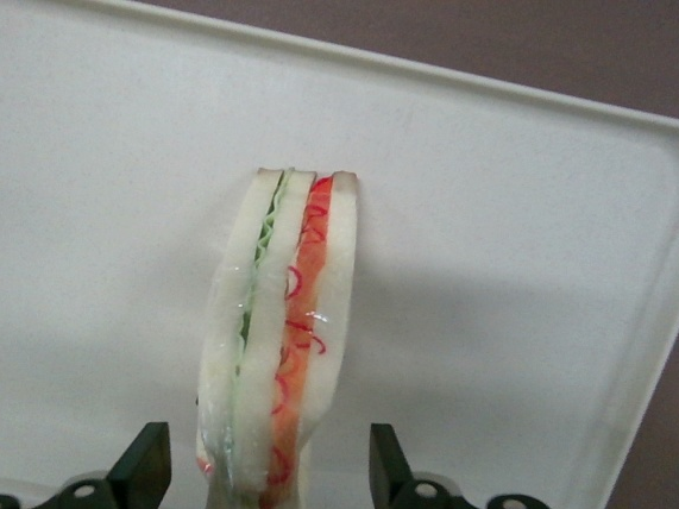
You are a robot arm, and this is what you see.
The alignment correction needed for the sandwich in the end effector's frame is 0.4 cm right and 3.8 cm up.
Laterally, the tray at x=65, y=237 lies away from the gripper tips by 10.4 cm left.
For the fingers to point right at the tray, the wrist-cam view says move up.
